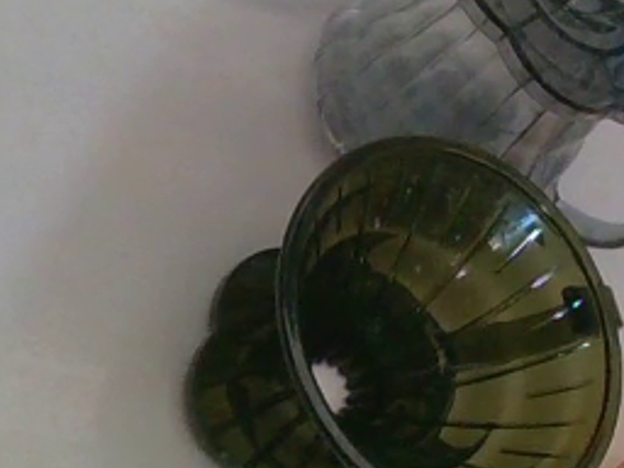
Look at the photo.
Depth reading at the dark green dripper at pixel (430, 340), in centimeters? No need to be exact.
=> ~31 centimeters.
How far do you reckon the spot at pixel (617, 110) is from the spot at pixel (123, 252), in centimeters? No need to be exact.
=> ~16 centimeters.
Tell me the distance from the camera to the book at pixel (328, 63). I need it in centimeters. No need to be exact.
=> No book in view, so I can't say.
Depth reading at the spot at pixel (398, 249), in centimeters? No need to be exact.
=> ~29 centimeters.
